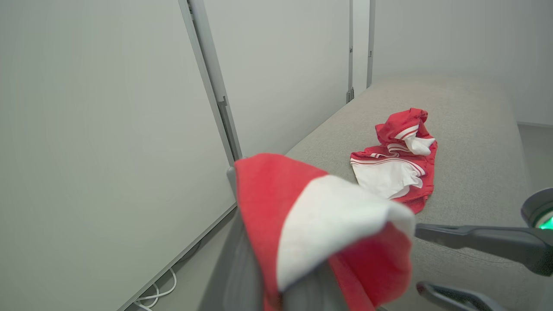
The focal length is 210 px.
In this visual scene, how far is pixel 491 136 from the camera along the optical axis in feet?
1.659

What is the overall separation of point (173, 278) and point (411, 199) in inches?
30.34

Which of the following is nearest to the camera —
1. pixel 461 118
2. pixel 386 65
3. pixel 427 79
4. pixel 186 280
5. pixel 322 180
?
pixel 322 180

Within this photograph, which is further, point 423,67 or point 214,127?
point 423,67

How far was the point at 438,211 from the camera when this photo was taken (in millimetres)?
363

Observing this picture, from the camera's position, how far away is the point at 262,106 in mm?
886

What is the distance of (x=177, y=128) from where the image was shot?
619mm

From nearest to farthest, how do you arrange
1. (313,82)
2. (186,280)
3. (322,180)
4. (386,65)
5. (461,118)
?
(322,180)
(461,118)
(186,280)
(313,82)
(386,65)

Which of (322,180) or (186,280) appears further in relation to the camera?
(186,280)

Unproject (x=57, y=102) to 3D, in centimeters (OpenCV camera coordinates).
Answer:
(-44.7, -9.7, 40.4)

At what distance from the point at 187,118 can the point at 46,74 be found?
31.6 centimetres

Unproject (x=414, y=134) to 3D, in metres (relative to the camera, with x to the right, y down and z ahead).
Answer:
(0.273, -0.031, 0.414)

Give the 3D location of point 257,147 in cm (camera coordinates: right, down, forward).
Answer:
(-8.4, -1.1, 91.8)

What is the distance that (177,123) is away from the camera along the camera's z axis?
0.616m

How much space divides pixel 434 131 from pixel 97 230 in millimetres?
901

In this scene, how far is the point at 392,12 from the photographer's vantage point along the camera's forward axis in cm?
113.4

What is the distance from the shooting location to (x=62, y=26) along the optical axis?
386mm

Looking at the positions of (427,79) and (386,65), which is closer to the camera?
(427,79)

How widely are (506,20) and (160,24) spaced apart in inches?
53.78

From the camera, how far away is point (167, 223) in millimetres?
651

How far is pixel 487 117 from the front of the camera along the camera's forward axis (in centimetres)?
58.3

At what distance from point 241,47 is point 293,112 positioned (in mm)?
427

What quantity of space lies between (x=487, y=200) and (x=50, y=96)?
2.786 ft
